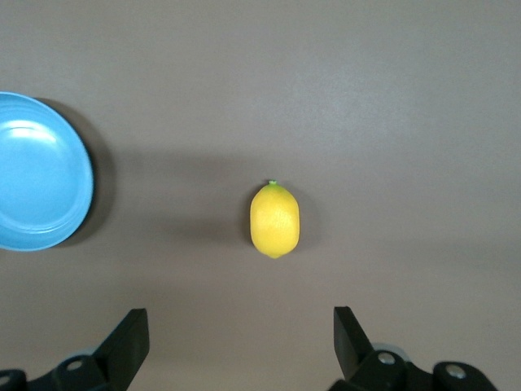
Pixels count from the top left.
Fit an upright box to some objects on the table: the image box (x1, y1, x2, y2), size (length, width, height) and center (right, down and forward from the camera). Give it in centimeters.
1. yellow lemon: [250, 180, 300, 258], [8.4, 5.4, 5.9], [1.7, 2.6, 37.9] cm

